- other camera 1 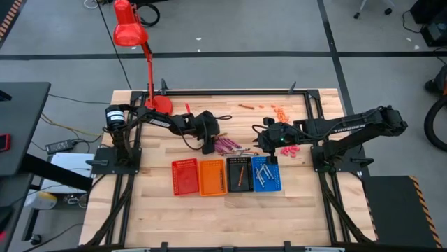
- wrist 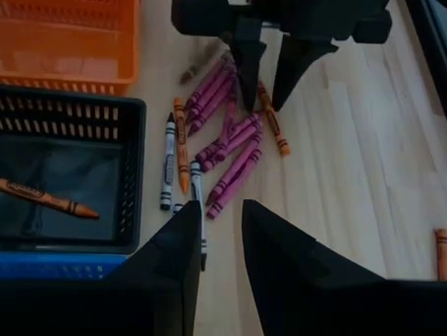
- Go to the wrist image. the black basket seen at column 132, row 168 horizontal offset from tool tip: 5.5 cm left
